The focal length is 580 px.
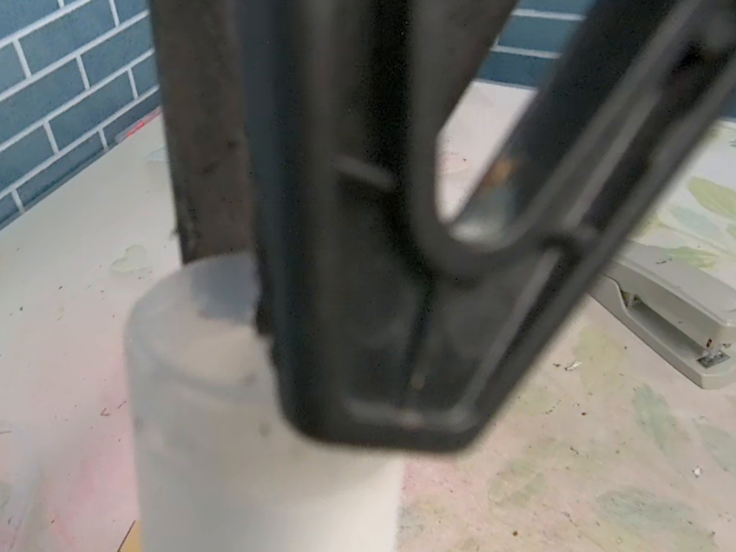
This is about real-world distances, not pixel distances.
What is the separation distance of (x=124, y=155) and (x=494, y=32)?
1.948 feet

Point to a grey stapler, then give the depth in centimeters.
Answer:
[685, 313], 38.6 centimeters

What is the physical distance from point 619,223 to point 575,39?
0.012 m

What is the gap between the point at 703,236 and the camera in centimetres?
49.0

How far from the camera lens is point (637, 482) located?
1.139 ft

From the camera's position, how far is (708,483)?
0.349 meters

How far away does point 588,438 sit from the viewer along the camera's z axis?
0.364m

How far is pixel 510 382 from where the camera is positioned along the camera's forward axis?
0.143ft

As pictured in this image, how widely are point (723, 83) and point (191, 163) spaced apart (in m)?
0.042

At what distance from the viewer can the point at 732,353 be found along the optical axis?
40.4 cm

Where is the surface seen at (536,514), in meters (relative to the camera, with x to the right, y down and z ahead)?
(0.083, 0.117, 0.331)

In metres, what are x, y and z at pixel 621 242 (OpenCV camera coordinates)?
(0.016, -0.002, 0.043)

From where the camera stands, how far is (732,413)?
0.380 meters

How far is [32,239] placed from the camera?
0.491 meters
